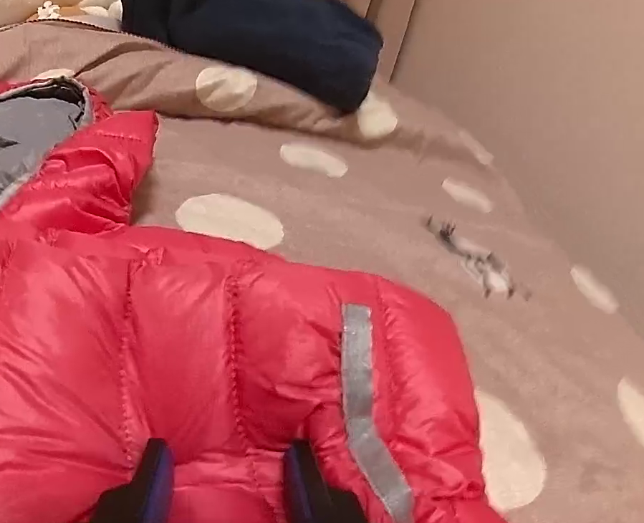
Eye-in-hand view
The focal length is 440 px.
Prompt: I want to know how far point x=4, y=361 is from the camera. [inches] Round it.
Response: 4

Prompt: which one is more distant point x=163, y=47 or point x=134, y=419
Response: point x=163, y=47

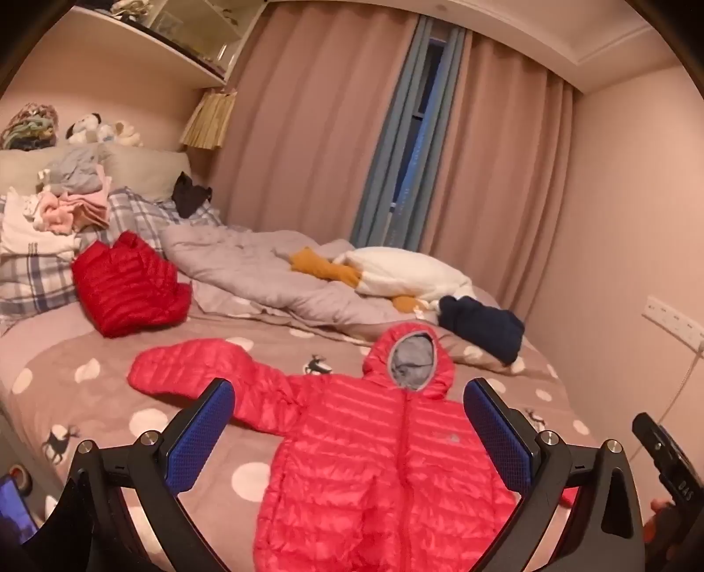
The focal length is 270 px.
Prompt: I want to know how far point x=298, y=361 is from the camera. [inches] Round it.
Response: 25

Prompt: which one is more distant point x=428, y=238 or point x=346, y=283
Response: point x=428, y=238

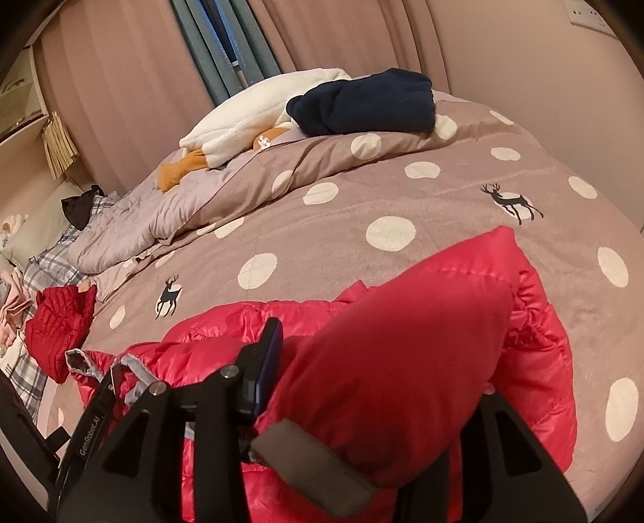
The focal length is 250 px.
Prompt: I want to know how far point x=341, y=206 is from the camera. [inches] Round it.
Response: 16

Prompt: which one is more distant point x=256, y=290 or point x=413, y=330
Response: point x=256, y=290

